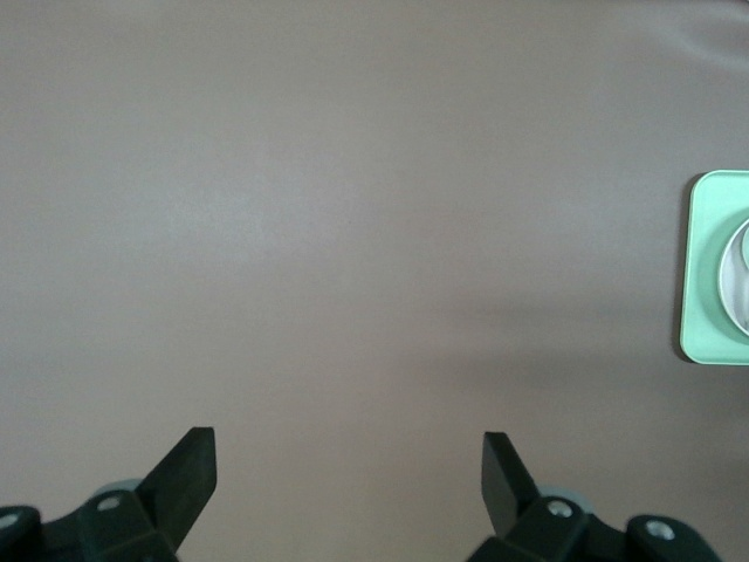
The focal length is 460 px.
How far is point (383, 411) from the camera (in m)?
0.644
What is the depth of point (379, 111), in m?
0.618
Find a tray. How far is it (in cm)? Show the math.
Location: (703, 269)
Endpoints: (714, 171), (714, 363)
Apparent span = 363 - 171 = 192 px
Real span ~ 26.5 cm
Distance = focal length * real span / apparent span = 460 * 26.5 / 192 = 63.5 cm
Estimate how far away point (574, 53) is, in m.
0.610
